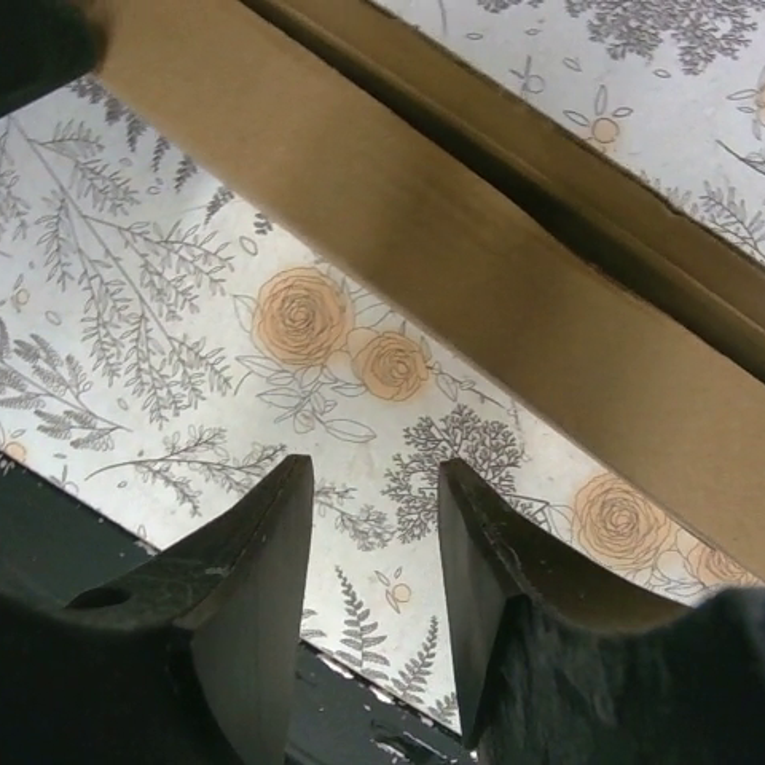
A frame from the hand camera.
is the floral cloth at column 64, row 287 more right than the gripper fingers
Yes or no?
No.
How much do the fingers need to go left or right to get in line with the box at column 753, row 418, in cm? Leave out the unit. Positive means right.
+7.1
